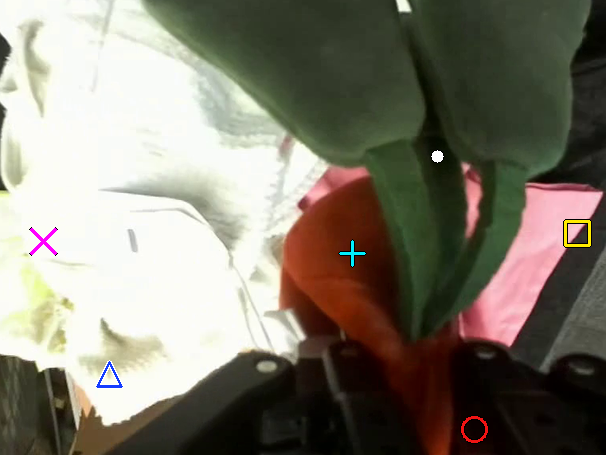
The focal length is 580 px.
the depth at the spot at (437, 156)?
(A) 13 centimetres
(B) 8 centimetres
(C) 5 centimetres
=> (A)
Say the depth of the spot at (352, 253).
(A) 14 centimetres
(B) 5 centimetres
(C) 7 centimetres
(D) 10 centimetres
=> (A)
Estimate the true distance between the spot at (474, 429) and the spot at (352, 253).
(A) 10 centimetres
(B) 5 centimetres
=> (B)
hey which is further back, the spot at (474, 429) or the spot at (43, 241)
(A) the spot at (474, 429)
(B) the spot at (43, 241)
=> (B)
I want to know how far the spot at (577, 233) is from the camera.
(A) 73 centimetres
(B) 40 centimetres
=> (B)
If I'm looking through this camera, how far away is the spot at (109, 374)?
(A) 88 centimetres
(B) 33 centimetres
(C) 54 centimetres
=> (B)
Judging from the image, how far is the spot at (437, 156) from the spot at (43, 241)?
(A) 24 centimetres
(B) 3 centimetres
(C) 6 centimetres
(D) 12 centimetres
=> (A)
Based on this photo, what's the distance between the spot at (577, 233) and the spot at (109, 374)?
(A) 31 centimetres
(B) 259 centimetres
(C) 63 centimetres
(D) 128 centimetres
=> (A)
